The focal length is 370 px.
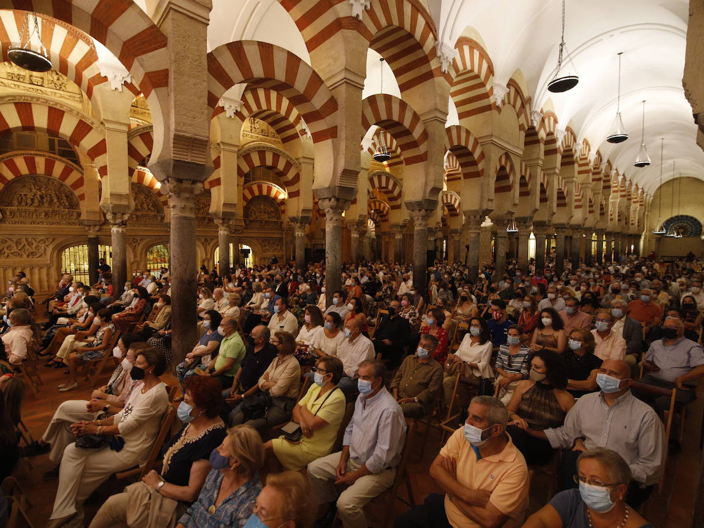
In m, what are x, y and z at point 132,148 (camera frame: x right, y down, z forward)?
(-6.16, -3.25, 10.13)

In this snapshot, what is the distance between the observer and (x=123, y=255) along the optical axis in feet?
26.9

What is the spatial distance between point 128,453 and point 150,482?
0.42m

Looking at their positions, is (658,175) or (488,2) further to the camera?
(658,175)

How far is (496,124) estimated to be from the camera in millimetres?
9821

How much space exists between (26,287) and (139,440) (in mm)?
7611

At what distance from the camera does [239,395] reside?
312cm

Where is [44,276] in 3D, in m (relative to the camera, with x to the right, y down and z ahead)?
(-8.98, 0.36, 10.47)

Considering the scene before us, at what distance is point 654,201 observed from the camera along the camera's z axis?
32.2 m

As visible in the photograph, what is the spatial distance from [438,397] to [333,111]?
15.3 ft

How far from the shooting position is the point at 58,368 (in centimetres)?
487

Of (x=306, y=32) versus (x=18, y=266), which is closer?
(x=306, y=32)

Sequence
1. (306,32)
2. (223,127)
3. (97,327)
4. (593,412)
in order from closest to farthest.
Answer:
(593,412)
(97,327)
(306,32)
(223,127)

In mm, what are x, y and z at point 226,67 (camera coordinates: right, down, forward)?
(-1695, -2646, 4912)

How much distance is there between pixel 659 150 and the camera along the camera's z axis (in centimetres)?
2405

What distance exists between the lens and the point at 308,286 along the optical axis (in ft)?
26.4

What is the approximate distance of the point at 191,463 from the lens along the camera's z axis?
1888 millimetres

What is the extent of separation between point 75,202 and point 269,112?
21.5 ft

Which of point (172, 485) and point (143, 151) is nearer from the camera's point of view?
point (172, 485)

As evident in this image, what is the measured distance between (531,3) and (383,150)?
5.12 metres

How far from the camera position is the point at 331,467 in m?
2.23

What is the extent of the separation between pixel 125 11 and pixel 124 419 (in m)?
4.25

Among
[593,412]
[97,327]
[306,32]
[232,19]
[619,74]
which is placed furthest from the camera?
[619,74]
